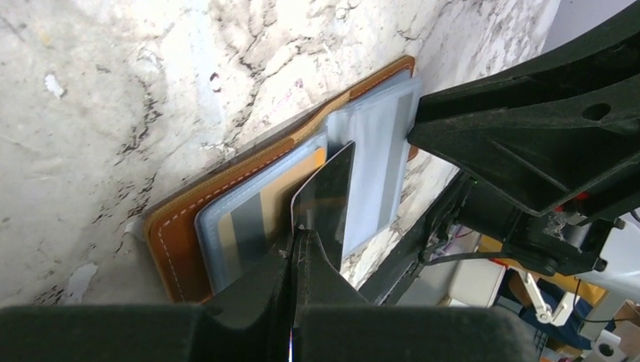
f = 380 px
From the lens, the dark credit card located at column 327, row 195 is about 16.3cm away.
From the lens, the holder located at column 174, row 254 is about 11.1cm away.
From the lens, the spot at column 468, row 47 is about 27.8cm away.
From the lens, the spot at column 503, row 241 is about 42.9cm away.
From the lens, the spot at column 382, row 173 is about 20.0cm away.
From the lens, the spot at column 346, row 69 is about 15.7cm away.
